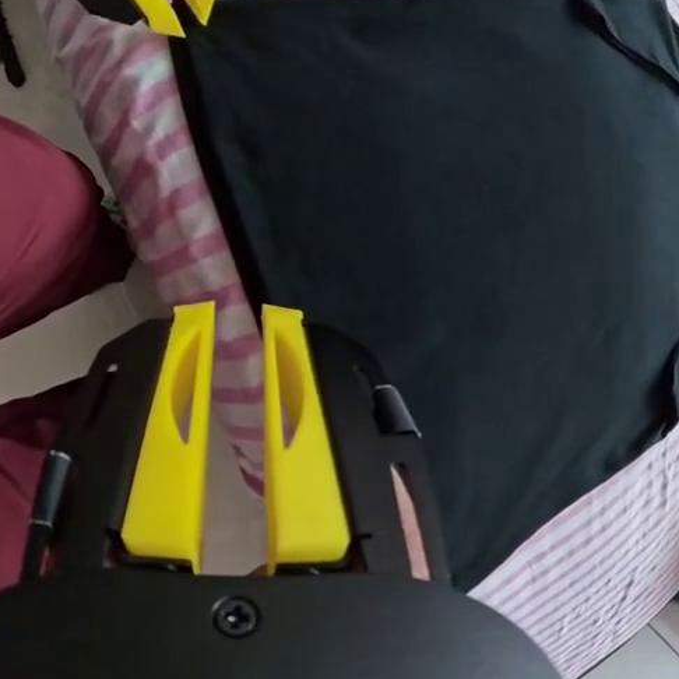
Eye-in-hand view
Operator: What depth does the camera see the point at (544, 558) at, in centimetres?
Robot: 40.2 centimetres, roughly.
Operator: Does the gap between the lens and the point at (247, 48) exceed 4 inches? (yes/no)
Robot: Yes.
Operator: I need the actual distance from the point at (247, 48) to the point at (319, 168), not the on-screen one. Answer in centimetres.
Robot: About 9.0 centimetres.
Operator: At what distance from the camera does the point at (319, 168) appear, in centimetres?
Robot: About 22.4 centimetres from the camera.
